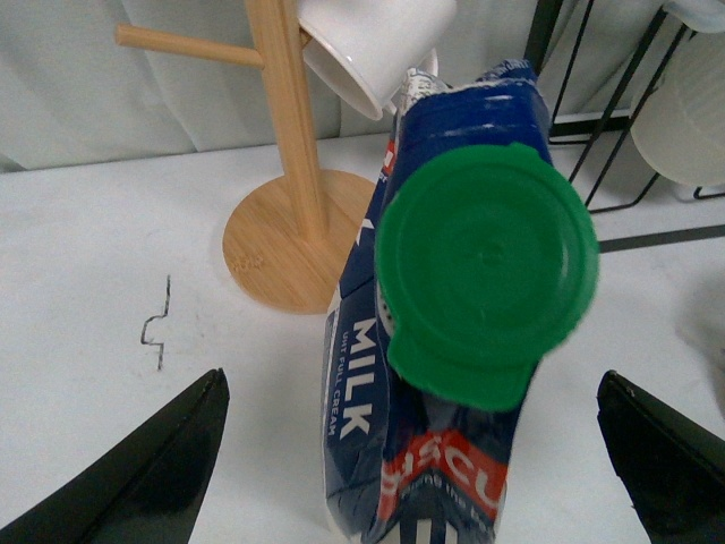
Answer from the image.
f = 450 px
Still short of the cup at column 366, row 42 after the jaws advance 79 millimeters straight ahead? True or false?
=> True
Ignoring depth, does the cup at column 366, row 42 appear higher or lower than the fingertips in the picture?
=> In the picture, the cup at column 366, row 42 appears higher than the fingertips.
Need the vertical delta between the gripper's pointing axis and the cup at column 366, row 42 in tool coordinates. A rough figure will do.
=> The up/down offset of the cup at column 366, row 42 from the tool axis, in the gripper's frame, is 60 millimeters up.
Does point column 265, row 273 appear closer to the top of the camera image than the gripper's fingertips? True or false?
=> True.
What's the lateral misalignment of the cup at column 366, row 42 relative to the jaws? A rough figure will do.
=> Measured sideways from the fingers, the position of the cup at column 366, row 42 is 7 millimeters left.
